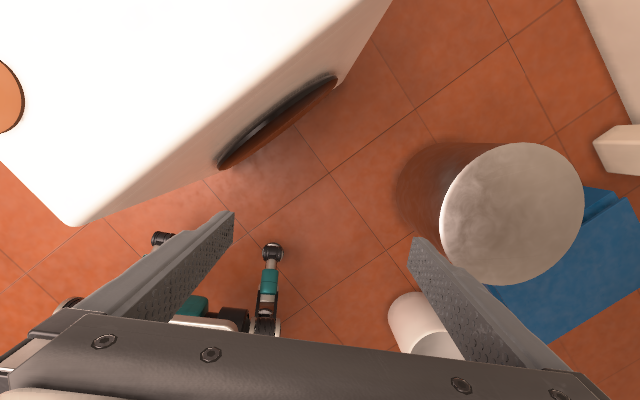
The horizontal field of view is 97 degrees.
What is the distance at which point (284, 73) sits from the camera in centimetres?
42.0

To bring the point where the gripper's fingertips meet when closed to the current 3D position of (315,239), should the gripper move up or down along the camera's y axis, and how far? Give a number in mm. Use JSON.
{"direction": "down", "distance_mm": 155}

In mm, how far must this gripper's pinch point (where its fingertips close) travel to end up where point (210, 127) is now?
290

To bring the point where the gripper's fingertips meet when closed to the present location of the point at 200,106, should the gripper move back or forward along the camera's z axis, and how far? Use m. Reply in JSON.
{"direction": "forward", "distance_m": 0.165}

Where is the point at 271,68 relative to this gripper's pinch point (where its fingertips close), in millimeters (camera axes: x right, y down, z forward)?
(-66, -202, 166)

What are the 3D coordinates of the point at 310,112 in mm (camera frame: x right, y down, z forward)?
(-40, -370, 1194)

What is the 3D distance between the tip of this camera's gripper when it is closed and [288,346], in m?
0.14

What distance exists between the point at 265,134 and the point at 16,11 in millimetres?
424

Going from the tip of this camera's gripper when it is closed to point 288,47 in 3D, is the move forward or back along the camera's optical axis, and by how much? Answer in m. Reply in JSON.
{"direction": "forward", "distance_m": 0.157}

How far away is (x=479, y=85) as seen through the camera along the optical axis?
120.0 centimetres

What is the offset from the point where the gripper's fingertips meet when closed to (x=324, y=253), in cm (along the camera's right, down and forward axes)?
(1.9, 22.3, 112.5)

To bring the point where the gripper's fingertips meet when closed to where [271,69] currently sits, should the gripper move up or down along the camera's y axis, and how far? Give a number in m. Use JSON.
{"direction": "up", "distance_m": 0.201}

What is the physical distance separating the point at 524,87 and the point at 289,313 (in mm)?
1471

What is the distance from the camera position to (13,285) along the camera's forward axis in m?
1.30

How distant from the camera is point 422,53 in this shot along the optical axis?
3.817ft

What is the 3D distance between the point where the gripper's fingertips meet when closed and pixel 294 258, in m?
1.16

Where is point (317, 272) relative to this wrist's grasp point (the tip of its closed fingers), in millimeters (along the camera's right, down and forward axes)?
(-14, 317, 1143)

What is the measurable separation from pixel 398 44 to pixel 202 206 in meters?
1.08

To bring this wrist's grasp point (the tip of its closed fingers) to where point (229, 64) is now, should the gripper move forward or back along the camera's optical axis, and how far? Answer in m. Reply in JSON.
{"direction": "forward", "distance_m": 0.156}

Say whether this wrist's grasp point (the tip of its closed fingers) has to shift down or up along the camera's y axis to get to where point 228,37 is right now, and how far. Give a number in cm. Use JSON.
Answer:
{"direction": "up", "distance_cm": 23.3}
